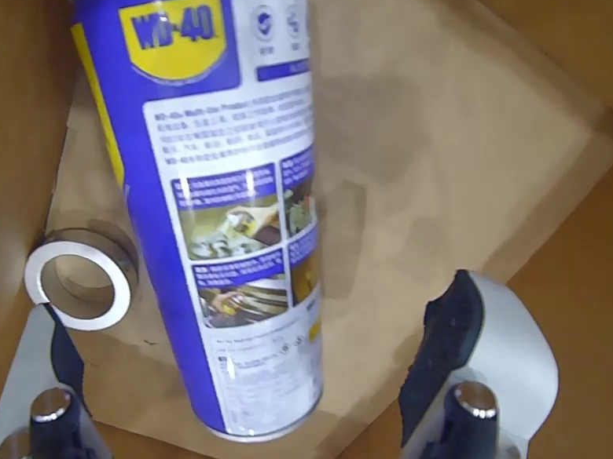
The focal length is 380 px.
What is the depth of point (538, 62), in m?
0.137
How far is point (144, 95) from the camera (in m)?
0.090
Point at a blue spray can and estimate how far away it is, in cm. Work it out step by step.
Position in the image: (216, 194)
Endpoints: (112, 165), (314, 155)
Size in pixels = √((314 − 112)² + (165 − 155)²) = 202 px
Real size ≈ 5.9 cm
Depth = focal length × real size / size in pixels = 380 × 5.9 / 202 = 11.1 cm
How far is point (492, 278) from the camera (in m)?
0.188
